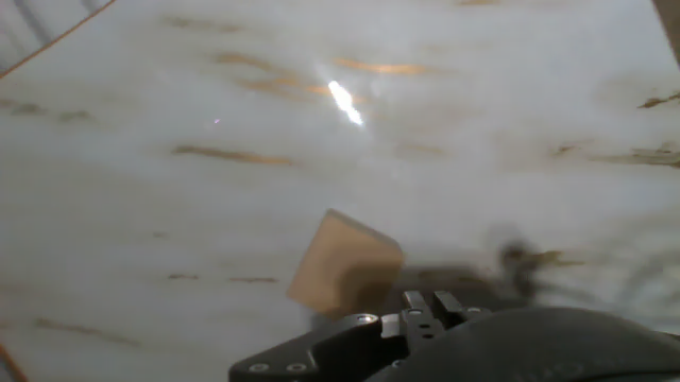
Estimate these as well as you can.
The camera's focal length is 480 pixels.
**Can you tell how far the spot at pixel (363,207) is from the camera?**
From the viewpoint of this photo, the spot at pixel (363,207) is 363 millimetres away.

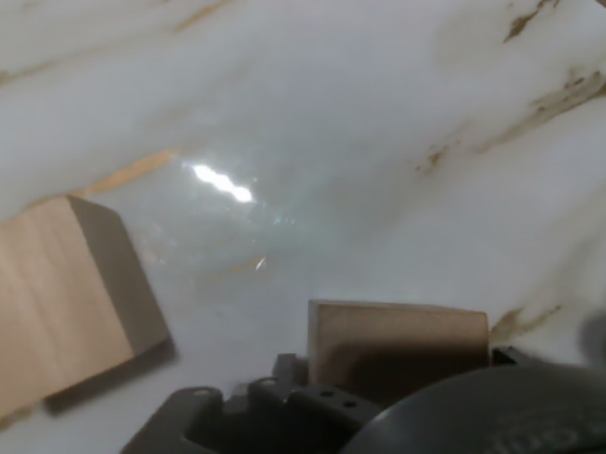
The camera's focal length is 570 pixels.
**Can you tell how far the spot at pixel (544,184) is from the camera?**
From the viewpoint of this photo, the spot at pixel (544,184) is 262 millimetres away.

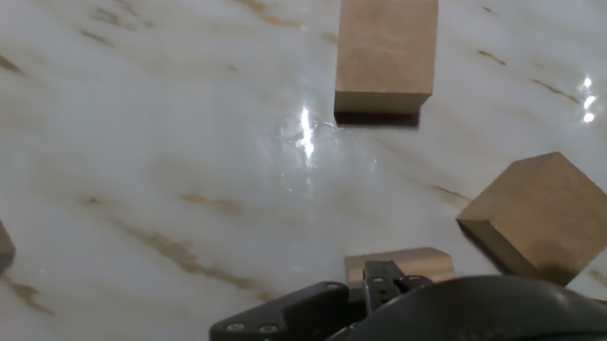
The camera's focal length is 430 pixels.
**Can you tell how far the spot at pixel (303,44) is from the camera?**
From the viewpoint of this photo, the spot at pixel (303,44) is 322 millimetres away.

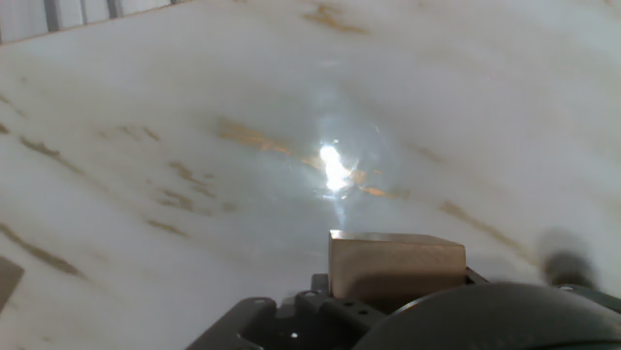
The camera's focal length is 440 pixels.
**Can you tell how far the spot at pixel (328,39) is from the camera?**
From the viewpoint of this photo, the spot at pixel (328,39) is 287 millimetres away.

